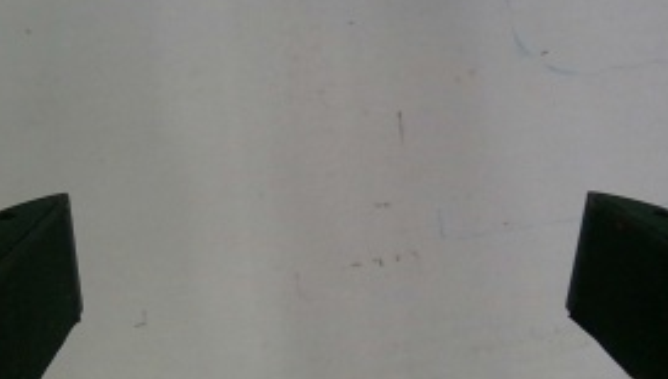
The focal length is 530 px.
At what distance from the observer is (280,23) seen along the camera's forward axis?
0.26 m

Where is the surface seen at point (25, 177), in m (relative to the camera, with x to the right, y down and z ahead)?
(-0.147, -0.006, 0.238)

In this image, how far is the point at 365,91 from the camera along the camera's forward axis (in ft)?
0.87

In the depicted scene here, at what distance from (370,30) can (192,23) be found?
0.09m

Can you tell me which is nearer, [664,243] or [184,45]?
[664,243]

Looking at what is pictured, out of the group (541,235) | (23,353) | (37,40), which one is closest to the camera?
(23,353)

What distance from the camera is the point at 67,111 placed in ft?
0.79

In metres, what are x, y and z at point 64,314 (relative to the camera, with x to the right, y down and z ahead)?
(-0.046, 0.021, 0.087)

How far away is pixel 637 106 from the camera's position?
0.29 m

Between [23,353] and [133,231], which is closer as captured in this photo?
[23,353]

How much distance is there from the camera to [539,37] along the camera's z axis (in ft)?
0.91

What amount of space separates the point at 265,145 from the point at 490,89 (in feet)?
0.38

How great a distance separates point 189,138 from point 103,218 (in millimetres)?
56

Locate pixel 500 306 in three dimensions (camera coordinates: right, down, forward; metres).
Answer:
(0.081, 0.058, 0.273)

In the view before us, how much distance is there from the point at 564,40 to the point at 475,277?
128 millimetres

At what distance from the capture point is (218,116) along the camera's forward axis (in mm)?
253

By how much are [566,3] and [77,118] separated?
0.25 meters

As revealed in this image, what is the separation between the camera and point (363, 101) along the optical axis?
264 mm

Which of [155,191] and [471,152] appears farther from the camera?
[471,152]

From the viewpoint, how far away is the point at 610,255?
94mm

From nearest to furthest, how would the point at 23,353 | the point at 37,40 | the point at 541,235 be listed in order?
the point at 23,353 → the point at 37,40 → the point at 541,235

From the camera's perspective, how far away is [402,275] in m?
0.27

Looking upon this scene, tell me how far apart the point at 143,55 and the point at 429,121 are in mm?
143
